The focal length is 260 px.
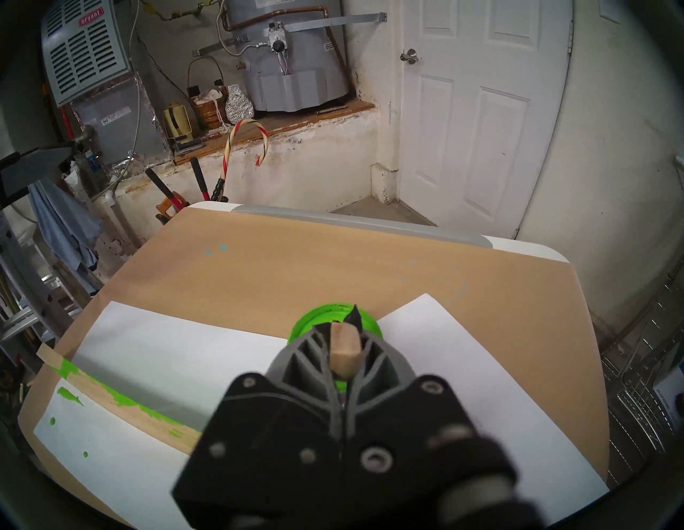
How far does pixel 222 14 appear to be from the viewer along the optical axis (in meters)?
1.070

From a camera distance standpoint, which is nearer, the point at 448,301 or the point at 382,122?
the point at 448,301

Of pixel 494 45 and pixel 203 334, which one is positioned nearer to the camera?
pixel 203 334

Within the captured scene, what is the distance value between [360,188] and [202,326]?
1.632 m

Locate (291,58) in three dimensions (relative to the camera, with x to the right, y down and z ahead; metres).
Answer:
(-0.237, -0.999, 1.180)

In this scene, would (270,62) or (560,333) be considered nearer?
(560,333)

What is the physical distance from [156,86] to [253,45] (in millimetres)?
687

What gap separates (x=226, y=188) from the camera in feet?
4.372

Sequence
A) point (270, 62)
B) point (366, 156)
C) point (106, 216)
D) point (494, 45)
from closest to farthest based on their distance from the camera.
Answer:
point (494, 45)
point (106, 216)
point (270, 62)
point (366, 156)

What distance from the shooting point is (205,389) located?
0.232 metres

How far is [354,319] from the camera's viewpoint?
133 mm

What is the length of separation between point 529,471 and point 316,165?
1.556 meters

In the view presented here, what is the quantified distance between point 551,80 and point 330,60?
42.96 inches

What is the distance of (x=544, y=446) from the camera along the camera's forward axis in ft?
0.555

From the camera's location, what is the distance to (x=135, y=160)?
116.3 centimetres

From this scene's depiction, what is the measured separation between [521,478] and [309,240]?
34.9 centimetres

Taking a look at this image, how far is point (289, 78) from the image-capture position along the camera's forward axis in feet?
3.951

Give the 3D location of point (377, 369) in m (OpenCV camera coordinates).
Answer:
(0.014, 0.039, 0.089)

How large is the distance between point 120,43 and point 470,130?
148.5 centimetres

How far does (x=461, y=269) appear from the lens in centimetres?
31.4

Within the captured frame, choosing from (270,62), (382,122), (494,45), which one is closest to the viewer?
(494,45)

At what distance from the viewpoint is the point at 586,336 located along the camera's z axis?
233 millimetres

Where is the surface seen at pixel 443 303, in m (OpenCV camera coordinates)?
(0.116, 0.050, 0.282)
